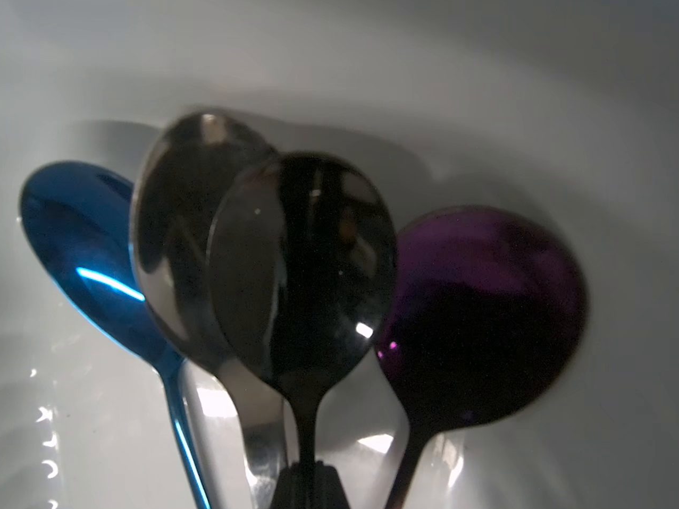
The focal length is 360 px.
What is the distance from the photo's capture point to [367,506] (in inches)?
4.22

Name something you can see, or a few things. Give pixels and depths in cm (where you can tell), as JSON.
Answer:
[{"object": "purple spoon", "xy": [486, 311], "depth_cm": 8.5}, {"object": "black spoon", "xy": [303, 267]}, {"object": "silver spoon", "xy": [182, 224], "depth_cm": 7.2}, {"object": "blue spoon", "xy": [83, 245], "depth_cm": 7.6}]

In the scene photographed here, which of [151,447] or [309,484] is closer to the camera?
[309,484]

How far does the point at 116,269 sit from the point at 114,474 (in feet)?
0.257

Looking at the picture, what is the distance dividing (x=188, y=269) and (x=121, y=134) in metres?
0.037

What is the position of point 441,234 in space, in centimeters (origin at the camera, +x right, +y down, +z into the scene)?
(2.2, -0.4, 8.3)

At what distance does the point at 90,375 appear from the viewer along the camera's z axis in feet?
0.330

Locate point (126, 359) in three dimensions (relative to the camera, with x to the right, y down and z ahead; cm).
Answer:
(-6.4, 3.0, 10.0)

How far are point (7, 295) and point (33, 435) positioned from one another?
5.0 cm

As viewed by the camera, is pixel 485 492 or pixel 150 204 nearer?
pixel 150 204

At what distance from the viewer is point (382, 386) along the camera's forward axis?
9.8 centimetres

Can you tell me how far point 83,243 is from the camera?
0.249 ft

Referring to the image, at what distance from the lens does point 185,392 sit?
0.102 m

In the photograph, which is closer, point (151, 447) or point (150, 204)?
point (150, 204)

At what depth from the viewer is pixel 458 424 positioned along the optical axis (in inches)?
3.72

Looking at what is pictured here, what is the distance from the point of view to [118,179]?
7.7 centimetres

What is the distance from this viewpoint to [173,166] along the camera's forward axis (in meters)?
0.071
